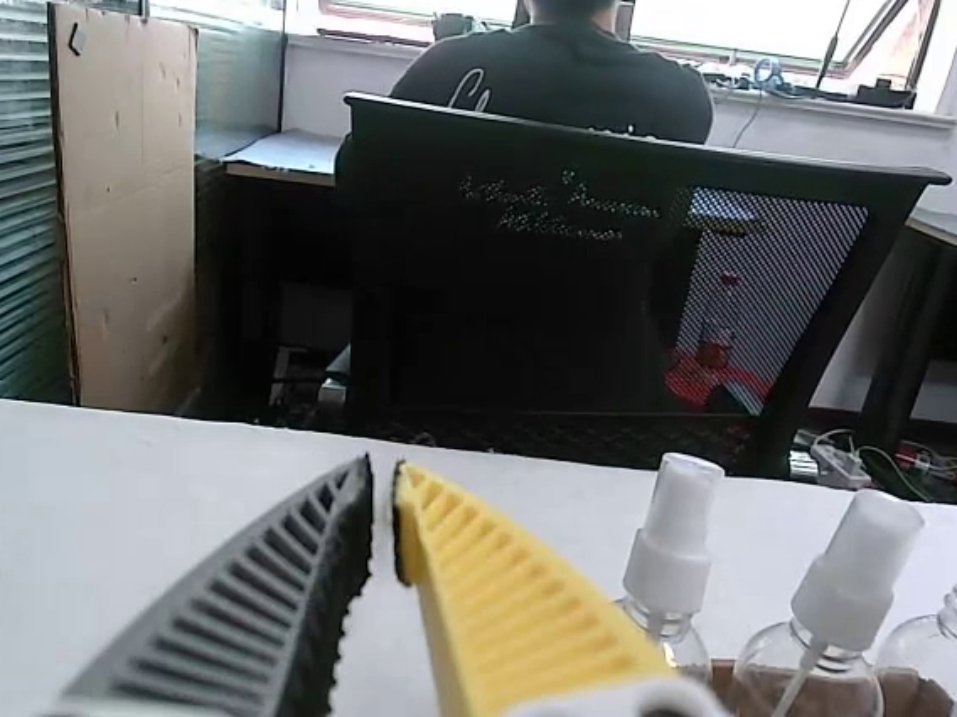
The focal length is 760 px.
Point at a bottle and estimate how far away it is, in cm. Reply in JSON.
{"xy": [666, 573], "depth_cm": 21.8}
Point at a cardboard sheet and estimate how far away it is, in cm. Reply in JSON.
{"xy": [123, 69], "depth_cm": 109.5}
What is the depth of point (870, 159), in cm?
209.1
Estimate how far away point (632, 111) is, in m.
0.887
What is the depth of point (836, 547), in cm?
21.6
